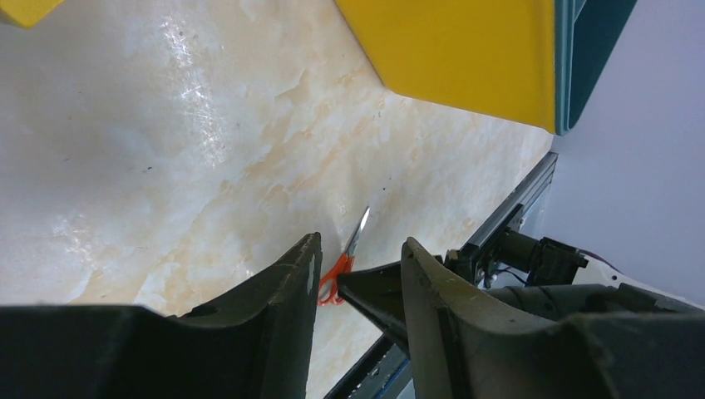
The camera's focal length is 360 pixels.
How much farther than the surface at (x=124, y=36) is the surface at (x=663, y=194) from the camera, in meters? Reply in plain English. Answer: It's 0.581 m deeper.
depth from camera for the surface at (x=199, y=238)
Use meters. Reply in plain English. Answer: 0.196 m, roughly.
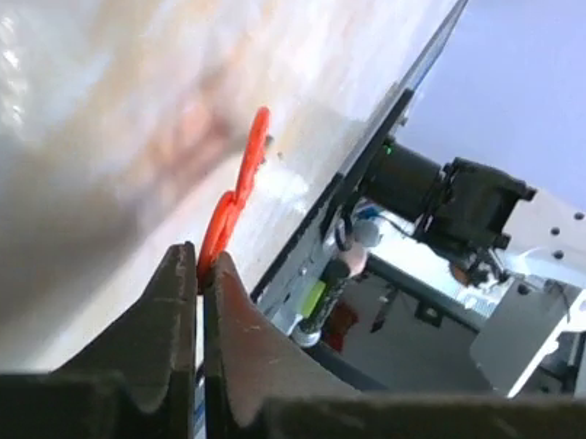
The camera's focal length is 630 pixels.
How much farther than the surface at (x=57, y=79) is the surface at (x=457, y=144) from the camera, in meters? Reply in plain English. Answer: It's 0.878 m deeper.
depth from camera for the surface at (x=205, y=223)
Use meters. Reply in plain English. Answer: 0.198 m, roughly.
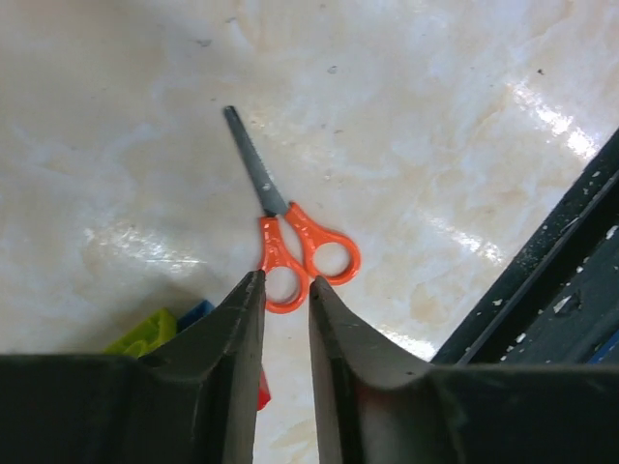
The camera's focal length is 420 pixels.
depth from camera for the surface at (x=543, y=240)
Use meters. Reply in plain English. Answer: 0.230 m, roughly.
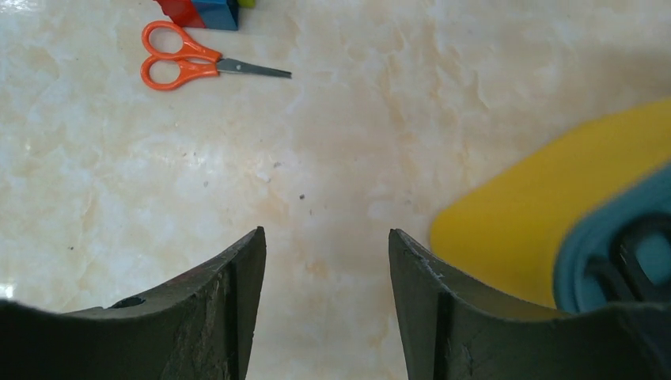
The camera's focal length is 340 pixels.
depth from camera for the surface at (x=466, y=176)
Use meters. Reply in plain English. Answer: 0.229 m, roughly.
